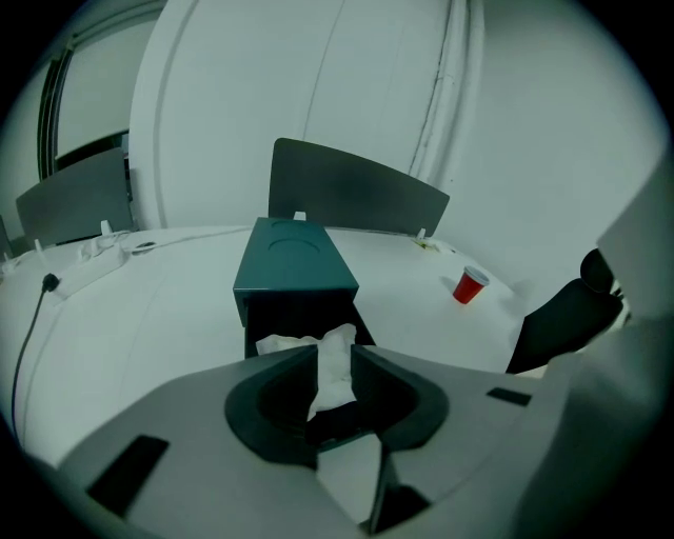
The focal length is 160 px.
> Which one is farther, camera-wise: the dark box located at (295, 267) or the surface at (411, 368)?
the dark box located at (295, 267)
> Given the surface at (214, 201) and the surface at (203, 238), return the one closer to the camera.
the surface at (203, 238)
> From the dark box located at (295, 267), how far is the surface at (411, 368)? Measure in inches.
roughly 6.9 in
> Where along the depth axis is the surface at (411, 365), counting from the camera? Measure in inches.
roughly 2.7 in
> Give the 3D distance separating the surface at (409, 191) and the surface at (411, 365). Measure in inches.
roughly 25.7 in
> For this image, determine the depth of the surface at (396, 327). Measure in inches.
roughly 9.6 in
